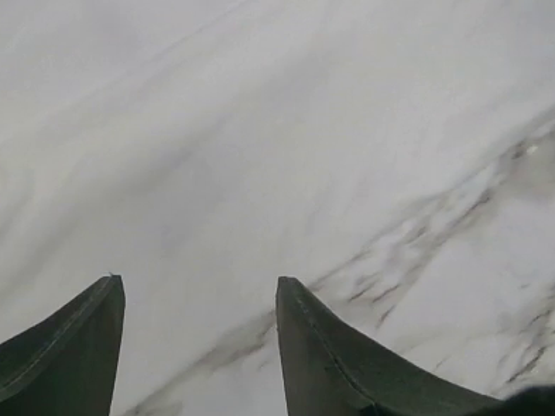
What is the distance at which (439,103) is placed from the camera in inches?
12.12

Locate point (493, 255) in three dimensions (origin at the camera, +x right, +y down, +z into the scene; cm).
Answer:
(12.1, 2.7, 32.5)

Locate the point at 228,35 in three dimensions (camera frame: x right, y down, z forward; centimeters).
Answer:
(-2.4, -8.4, 27.0)

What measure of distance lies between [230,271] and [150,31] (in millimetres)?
122

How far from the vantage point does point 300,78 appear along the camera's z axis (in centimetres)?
28.2

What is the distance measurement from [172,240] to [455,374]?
0.588 feet

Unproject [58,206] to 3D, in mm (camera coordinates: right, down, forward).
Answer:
(-102, -1, 248)

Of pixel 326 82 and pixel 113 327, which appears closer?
pixel 113 327

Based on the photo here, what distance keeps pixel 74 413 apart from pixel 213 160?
7.24 inches

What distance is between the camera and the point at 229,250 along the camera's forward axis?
0.902 feet

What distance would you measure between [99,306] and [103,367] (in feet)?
0.052

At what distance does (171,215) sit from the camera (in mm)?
265

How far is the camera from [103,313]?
0.121 meters

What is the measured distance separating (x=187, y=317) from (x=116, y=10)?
0.494ft

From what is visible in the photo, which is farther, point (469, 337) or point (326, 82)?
point (469, 337)

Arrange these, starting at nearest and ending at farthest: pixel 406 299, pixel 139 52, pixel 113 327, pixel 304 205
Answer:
pixel 113 327, pixel 139 52, pixel 304 205, pixel 406 299

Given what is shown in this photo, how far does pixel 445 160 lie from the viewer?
31.1 cm

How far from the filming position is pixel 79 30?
0.247m

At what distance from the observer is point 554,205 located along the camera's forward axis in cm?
33.6

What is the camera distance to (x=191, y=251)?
269 millimetres

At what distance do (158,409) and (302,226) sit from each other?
0.385ft

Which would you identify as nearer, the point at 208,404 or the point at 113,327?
the point at 113,327

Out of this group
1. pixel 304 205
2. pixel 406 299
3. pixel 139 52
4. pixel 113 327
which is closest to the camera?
pixel 113 327
